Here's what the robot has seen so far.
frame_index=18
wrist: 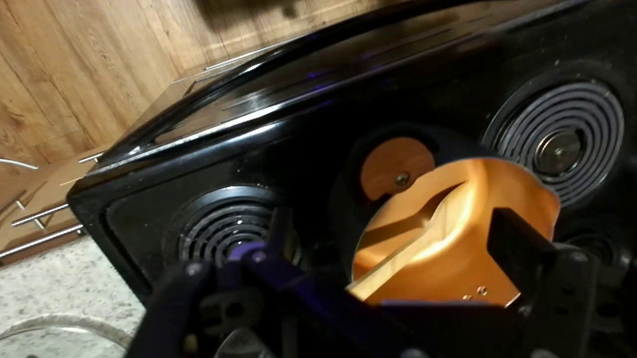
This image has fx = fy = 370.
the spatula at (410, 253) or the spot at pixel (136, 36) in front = spatula at (410, 253)
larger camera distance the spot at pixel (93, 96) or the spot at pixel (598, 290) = spot at pixel (93, 96)
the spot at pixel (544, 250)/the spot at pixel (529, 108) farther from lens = spot at pixel (529, 108)
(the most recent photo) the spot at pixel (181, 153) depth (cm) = 40
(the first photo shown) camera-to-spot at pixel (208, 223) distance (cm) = 43
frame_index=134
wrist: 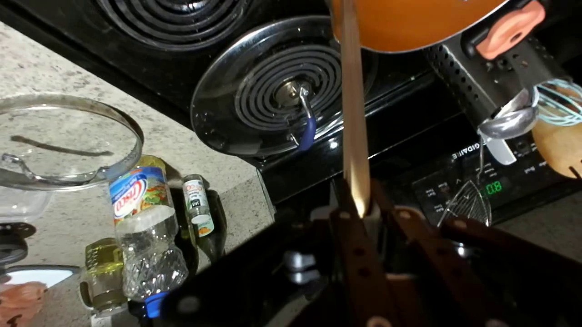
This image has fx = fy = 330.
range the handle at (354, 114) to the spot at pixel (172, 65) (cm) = 32
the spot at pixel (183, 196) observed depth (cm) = 73
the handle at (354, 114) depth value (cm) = 16
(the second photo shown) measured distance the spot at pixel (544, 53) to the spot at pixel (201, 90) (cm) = 43
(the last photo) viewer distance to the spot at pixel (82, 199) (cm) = 67
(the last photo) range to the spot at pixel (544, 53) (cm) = 41
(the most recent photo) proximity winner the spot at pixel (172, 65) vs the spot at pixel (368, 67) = spot at pixel (172, 65)
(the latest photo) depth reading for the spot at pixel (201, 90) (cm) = 44
